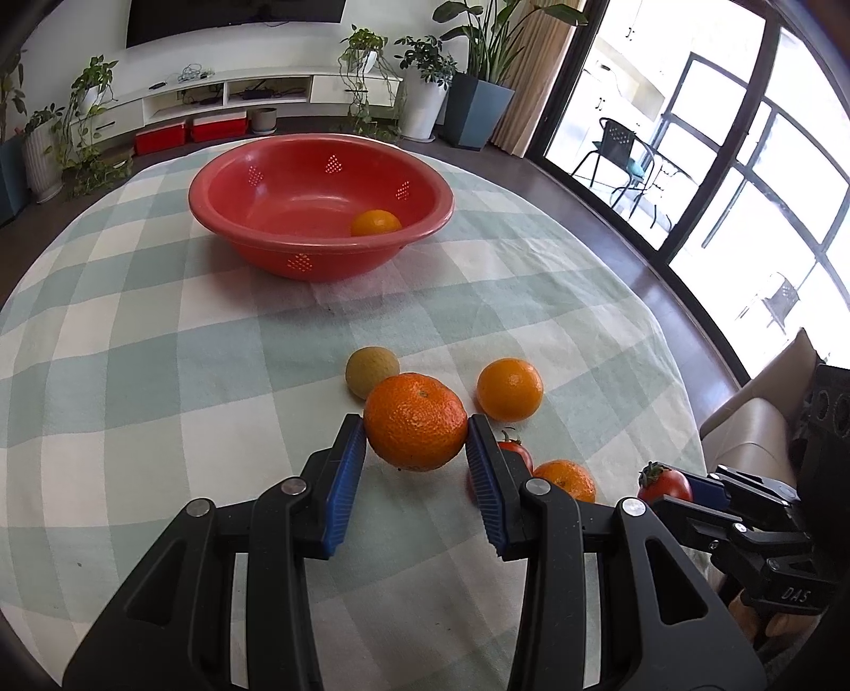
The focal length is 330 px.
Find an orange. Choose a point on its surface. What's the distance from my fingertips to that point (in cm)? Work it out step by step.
Where the fingertips would meet: pixel (414, 426), depth ≈ 13.1 cm
Orange: pixel (414, 418), depth ≈ 10.7 cm
Ahead = object depth - fingertip depth = 10.7 - 13.1 = -2.4 cm
Right of the fingertips ≈ 0.0 cm
Down from the fingertips ≈ -0.9 cm
Distance = √(ahead² + right² + down²) = √((-2.4)² + 0.0² + (-0.9)²) = 2.6 cm
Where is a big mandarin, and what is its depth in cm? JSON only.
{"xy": [574, 478], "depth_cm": 13.5}
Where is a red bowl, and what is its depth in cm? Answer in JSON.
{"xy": [285, 200], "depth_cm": 26.8}
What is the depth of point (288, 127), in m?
1.62
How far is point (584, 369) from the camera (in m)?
0.23
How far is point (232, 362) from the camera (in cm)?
16.3
